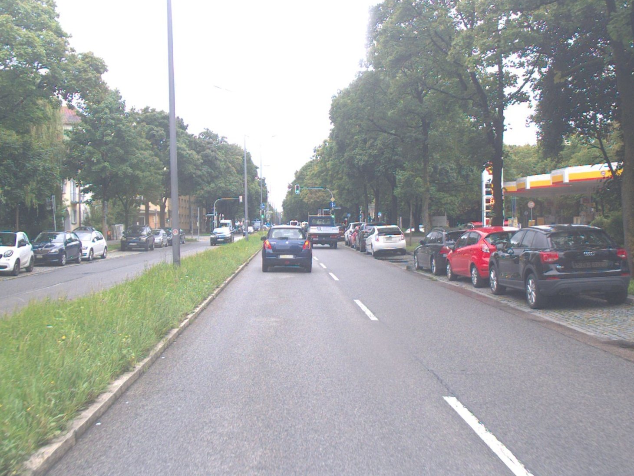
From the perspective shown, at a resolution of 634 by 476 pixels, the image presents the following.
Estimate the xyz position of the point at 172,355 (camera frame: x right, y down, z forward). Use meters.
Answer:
(-1.69, 1.31, 8.18)

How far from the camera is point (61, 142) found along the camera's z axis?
1976 inches

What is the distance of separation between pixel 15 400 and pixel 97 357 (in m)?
1.92

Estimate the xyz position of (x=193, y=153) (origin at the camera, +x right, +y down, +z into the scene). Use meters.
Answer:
(-11.30, -7.34, 63.84)

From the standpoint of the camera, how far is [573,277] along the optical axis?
1235 centimetres

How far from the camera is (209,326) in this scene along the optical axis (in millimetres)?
10639

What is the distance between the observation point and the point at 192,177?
237 ft

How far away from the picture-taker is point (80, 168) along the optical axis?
50.4 m

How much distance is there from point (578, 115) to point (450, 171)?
20419 millimetres

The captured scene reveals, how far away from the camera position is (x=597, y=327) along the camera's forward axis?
36.5 ft

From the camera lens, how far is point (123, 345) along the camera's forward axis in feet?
22.5

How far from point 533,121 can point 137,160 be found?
90.6 ft

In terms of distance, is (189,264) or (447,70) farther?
(447,70)

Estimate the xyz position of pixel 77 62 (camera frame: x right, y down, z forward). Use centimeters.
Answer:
(-982, -683, 2837)

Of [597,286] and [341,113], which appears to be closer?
[597,286]

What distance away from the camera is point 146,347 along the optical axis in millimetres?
7578

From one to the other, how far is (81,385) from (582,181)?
56.6m

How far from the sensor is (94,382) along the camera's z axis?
5.61m

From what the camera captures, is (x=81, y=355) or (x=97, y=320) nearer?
(x=81, y=355)

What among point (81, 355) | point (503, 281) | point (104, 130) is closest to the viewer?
point (81, 355)

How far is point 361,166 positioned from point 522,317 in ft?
109

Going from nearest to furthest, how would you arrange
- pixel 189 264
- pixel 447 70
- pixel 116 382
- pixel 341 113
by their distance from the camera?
pixel 116 382 < pixel 189 264 < pixel 447 70 < pixel 341 113

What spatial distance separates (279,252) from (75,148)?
30.6 meters
